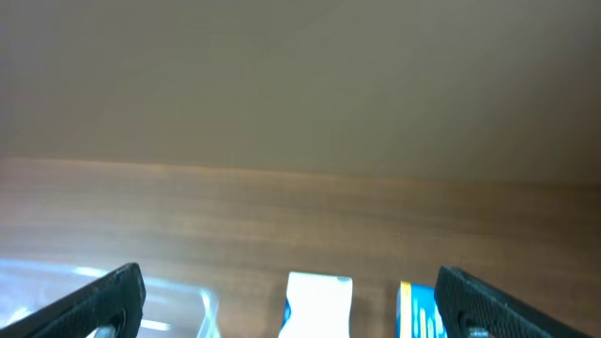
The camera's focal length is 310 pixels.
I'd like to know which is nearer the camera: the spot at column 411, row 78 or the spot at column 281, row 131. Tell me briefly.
The spot at column 411, row 78 is closest.
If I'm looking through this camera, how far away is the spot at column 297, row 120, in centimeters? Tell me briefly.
It's 54.2 cm away.
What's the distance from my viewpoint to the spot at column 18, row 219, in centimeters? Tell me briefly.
It's about 53.6 cm away.
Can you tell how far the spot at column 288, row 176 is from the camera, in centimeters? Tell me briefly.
Looks like 60.7 cm.
